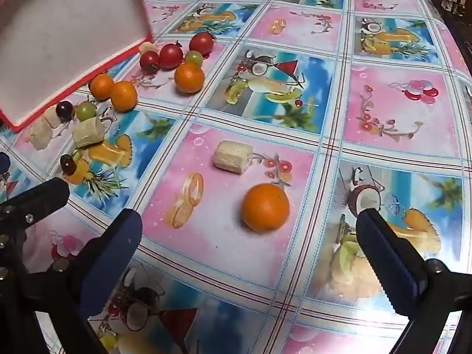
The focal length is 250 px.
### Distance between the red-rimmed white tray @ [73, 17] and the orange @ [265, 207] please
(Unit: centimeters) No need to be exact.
Looks like 35 cm.

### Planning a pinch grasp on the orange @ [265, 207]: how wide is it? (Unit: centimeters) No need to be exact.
3 cm wide.

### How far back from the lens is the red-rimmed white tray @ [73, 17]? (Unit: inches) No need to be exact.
Estimated at 10 in.

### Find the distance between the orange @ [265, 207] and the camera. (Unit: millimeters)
Looks like 172 mm.

